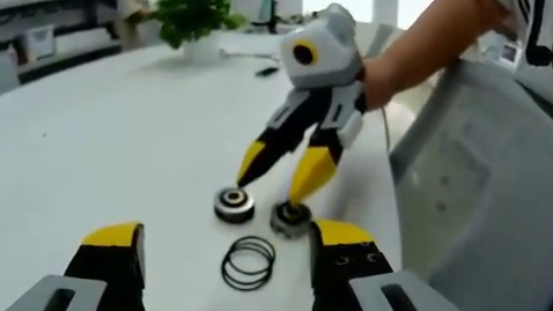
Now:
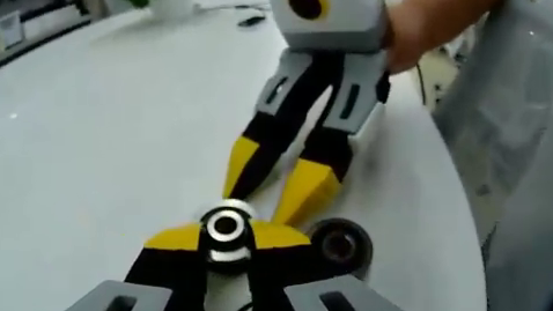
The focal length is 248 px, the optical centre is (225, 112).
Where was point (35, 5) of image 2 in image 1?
[68, 21]
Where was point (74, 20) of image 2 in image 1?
[104, 43]
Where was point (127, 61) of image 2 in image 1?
[165, 95]
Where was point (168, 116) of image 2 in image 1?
[200, 139]
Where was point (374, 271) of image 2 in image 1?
hidden
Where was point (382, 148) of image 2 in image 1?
[338, 171]
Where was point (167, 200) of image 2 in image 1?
[199, 186]
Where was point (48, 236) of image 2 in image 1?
[117, 201]
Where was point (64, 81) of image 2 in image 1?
[112, 103]
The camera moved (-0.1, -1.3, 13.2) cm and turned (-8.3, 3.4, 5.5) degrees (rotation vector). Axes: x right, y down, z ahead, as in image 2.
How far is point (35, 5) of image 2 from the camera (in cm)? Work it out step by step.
Same point in image 1: (68, 21)
Lens distortion: too large to triangulate
Depth ≈ 182.6 cm
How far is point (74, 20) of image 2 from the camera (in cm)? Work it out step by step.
Same point in image 1: (104, 43)
Lens distortion: too large to triangulate
Depth ≈ 204.6 cm
